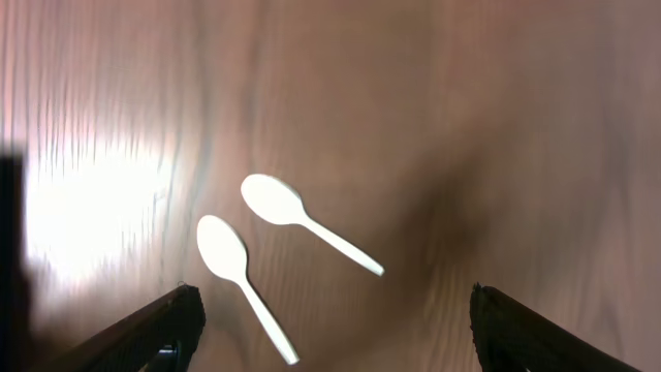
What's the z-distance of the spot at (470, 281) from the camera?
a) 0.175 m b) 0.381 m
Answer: b
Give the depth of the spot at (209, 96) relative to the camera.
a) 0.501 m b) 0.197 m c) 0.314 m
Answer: c
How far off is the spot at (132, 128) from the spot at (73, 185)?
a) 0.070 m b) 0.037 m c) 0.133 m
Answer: a
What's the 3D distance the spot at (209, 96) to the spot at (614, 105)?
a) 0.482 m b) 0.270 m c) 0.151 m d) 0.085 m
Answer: a
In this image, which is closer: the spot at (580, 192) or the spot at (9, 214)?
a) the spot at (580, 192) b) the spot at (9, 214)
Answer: b
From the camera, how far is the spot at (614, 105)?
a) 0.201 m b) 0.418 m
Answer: b
